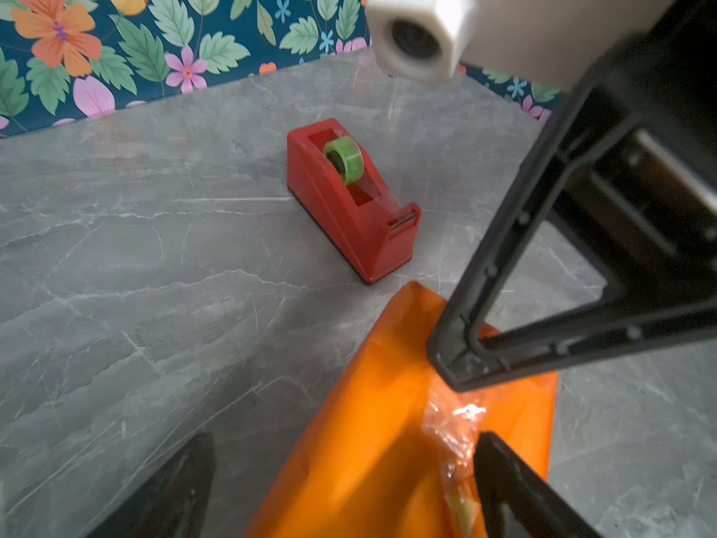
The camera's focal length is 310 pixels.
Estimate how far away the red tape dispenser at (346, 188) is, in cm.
29.6
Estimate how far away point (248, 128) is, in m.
0.412
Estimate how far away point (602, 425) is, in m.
0.254
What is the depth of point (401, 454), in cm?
10.7
